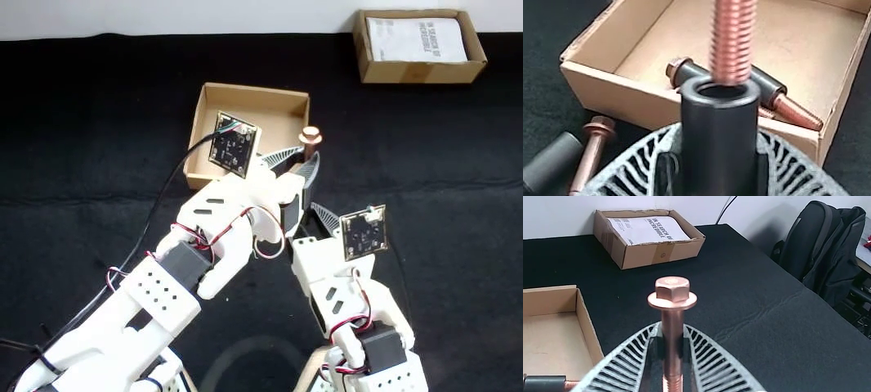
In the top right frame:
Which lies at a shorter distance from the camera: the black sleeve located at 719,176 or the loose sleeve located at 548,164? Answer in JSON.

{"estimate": "black sleeve"}

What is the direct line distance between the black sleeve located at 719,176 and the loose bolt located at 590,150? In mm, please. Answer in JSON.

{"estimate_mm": 179}

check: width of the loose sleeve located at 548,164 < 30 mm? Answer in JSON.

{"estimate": true}

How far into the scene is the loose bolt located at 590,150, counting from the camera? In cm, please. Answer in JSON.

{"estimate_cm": 27}

